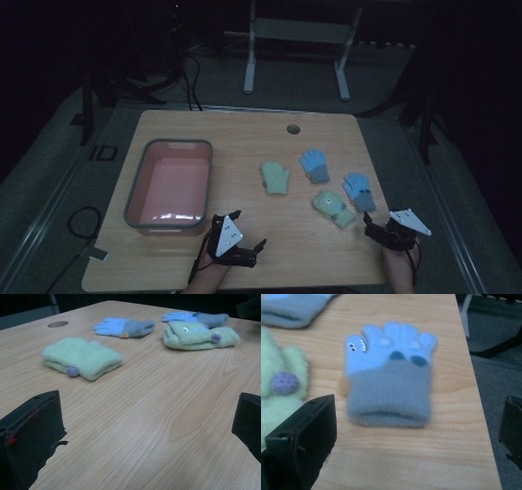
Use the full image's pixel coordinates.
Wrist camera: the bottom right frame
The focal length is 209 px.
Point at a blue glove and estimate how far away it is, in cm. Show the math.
Position in the image: (391, 377)
Opposite edges: (345, 372), (432, 377)
Size in pixels = sqrt((432 - 345)^2 + (377 - 372)^2) = 87 px
Actual size: about 7.0 cm
Depth = focal length * actual size / size in pixels = 209 * 7.0 / 87 = 16.8 cm
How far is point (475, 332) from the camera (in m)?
1.459
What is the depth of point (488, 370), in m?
1.189
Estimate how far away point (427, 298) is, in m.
0.300
